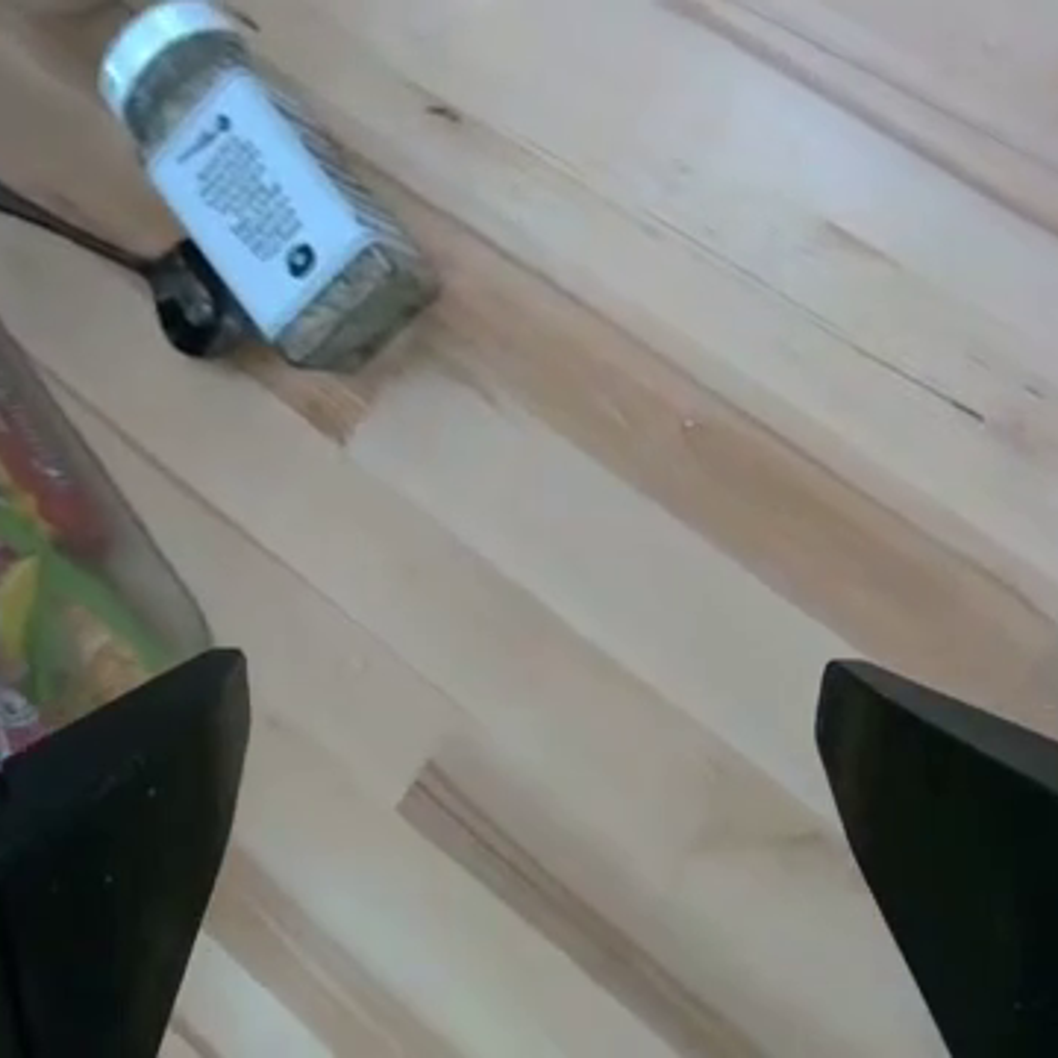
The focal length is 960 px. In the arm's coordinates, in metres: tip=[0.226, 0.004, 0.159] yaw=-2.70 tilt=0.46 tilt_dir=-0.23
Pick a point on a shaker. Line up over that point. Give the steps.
Shaker: pixel (260, 192)
Spot straight below the gripper: (712, 557)
Offset right in the image ≈ -0.117 m
Offset up in the image ≈ 0.101 m
Image right, in the arm's axes = (cos(yaw), sin(yaw)) = (cos(-2.70), sin(-2.70)) = (-0.904, -0.427)
Image up, in the arm's axes = (-sin(yaw), cos(yaw)) = (0.427, -0.904)
Move = offset right · image right + offset up · image up = -0.117 · (-0.904, -0.427) + 0.101 · (0.427, -0.904) = (0.149, -0.041) m
Goal = tip + move = (0.226, 0.004) + (0.149, -0.041) = (0.375, -0.037) m
Distance to move = √(0.149² + (-0.041)²) = 0.155 m
Lined up before moving (within 0.02 m)? 0.155 ≥ 0.02, so no
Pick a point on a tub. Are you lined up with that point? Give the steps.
Tub: pixel (86, 559)
Spot straight below the gripper: (712, 557)
Offset right in the image ≈ -0.202 m
Offset up in the image ≈ -0.006 m
Image right, in the arm's axes = (cos(yaw), sin(yaw)) = (cos(-2.70), sin(-2.70)) = (-0.904, -0.427)
Image up, in the arm's axes = (-sin(yaw), cos(yaw)) = (0.427, -0.904)
Move = offset right · image right + offset up · image up = -0.202 · (-0.904, -0.427) + (-0.006) · (0.427, -0.904) = (0.180, 0.092) m
Goal = tip + move = (0.226, 0.004) + (0.180, 0.092) = (0.406, 0.096) m
Distance to move = √(0.180² + 0.092²) = 0.202 m
Lined up (within 0.02 m)? 0.202 ≥ 0.02, so no
